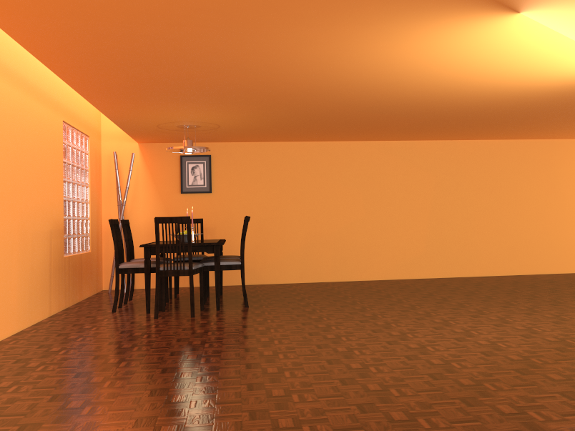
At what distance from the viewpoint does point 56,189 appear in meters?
5.62

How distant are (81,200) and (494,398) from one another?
5061 millimetres

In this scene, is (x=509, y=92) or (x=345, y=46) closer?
(x=345, y=46)

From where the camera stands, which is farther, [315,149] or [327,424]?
[315,149]

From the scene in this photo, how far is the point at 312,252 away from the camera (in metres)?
7.69

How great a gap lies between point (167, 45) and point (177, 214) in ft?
14.0

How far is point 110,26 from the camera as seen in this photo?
313 centimetres

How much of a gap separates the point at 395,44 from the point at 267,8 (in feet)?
3.06

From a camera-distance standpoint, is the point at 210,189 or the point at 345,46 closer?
the point at 345,46

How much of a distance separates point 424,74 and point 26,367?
3.02 meters

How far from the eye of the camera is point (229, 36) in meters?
3.31

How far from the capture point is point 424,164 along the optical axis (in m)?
7.82

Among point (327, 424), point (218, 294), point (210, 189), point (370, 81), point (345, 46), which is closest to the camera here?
point (327, 424)

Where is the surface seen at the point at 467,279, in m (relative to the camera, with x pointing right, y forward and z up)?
(2.14, 7.49, -0.76)

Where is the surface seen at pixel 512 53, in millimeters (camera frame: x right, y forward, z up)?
(1358, 3754, 975)

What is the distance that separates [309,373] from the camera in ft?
10.1

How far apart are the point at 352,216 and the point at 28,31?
5.09 m

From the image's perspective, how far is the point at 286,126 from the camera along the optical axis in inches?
255

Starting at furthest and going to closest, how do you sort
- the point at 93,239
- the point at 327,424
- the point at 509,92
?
the point at 93,239 → the point at 509,92 → the point at 327,424

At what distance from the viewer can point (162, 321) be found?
4879mm

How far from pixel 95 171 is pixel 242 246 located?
2.47 m

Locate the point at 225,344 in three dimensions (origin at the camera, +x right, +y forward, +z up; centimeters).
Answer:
(-37, 388, -78)

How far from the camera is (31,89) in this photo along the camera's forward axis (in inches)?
195
